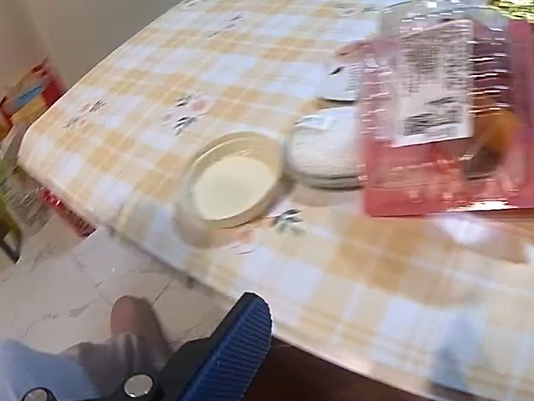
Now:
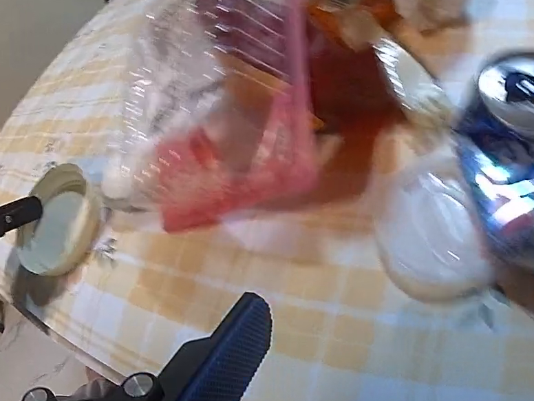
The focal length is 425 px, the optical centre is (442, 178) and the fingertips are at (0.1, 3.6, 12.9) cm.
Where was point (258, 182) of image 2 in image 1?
[489, 195]
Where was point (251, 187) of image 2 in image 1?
[481, 197]
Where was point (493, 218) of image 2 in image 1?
out of view
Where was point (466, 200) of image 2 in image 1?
out of view
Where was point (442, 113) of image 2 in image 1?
out of view
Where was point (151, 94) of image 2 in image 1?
[402, 98]
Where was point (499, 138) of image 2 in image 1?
out of view
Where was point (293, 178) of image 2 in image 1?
[524, 198]
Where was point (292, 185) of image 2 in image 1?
[522, 202]
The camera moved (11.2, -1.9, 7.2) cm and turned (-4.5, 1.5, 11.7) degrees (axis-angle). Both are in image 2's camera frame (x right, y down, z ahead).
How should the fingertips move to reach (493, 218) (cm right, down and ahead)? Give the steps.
Same point in image 1: out of view, so can't triangulate
Depth ≈ 18.6 cm
Right of the camera = (x - centre x) × depth / focal length = (493 - 442) × 18.6 / 425 = 2.2 cm
Down from the camera = (y - centre y) × depth / focal length = (218 - 178) × 18.6 / 425 = 1.8 cm
Offset = (right, down, depth) - fingertips = (2.2, 1.8, 18.6) - (0.1, 3.6, 12.9) = (2.1, -1.8, 5.7) cm
Would the fingertips close on that exact spot? no
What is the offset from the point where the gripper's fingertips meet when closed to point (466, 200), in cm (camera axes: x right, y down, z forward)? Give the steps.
Same point in image 1: out of view, so can't triangulate
Depth ≈ 20.6 cm
Right of the camera = (x - centre x) × depth / focal length = (466 - 442) × 20.6 / 425 = 1.2 cm
Down from the camera = (y - centre y) × depth / focal length = (200 - 178) × 20.6 / 425 = 1.1 cm
Offset = (right, down, depth) - fingertips = (1.2, 1.1, 20.6) - (0.1, 3.6, 12.9) = (1.1, -2.5, 7.7) cm
Would the fingertips close on that exact spot? no
